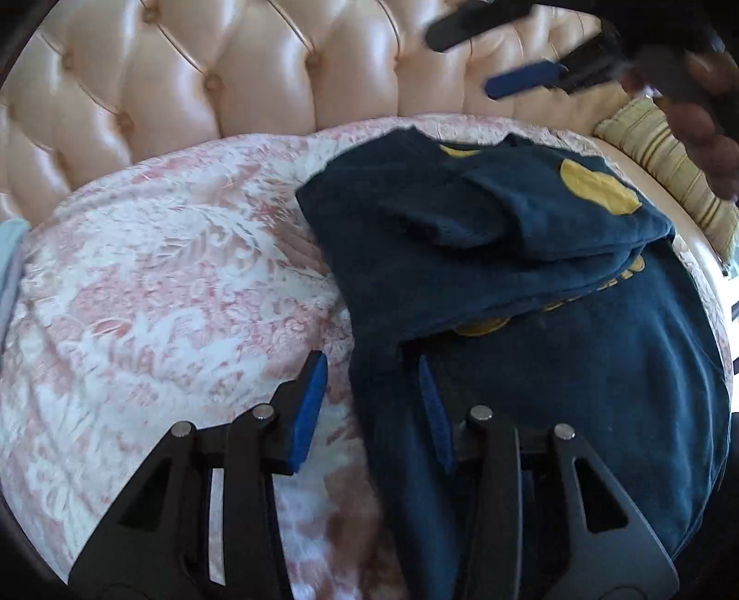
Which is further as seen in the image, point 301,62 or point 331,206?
point 301,62

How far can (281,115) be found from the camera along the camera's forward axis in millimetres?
292

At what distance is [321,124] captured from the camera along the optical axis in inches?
13.33

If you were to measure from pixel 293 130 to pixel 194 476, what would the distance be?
0.38 m

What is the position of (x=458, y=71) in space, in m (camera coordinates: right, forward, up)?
(0.142, 0.354, 0.372)

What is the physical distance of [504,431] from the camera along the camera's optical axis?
67 millimetres

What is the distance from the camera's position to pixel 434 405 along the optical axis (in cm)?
9.2

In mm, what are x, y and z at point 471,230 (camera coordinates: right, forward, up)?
(47, 130, 31)

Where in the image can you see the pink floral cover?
[162, 286]

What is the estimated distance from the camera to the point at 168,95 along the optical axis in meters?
0.19

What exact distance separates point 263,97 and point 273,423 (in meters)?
0.34

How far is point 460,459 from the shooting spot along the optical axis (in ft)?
0.20

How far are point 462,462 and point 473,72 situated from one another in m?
0.55

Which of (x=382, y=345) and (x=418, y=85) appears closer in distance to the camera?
(x=382, y=345)

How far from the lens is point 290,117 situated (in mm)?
300

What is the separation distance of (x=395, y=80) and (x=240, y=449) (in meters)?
0.45

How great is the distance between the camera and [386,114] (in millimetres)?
373
